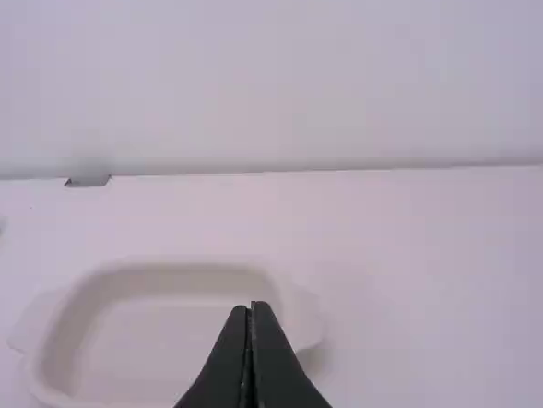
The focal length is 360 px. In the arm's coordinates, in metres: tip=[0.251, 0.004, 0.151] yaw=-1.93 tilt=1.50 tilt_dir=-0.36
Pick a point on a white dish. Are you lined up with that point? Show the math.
White dish: at (91, 333)
Spot straight below the gripper: below the picture
Offset right in the picture ≈ -0.145 m
Offset up in the picture ≈ 0.148 m
Picture right, in the arm's axes = (cos(yaw), sin(yaw)) = (cos(-1.93), sin(-1.93)) = (-0.352, -0.936)
Picture up, in the arm's axes = (-sin(yaw), cos(yaw)) = (0.936, -0.352)
Move = offset right * picture right + offset up * picture up = -0.145 * (-0.352, -0.936) + 0.148 * (0.936, -0.352) = (0.190, 0.084) m
Target = tip + move = (0.251, 0.004) + (0.190, 0.084) = (0.441, 0.088) m
Distance to move = sqrt(0.190^2 + 0.084^2) = 0.208 m
Lined up (within 0.02 m)? 0.208 >= 0.02, so no
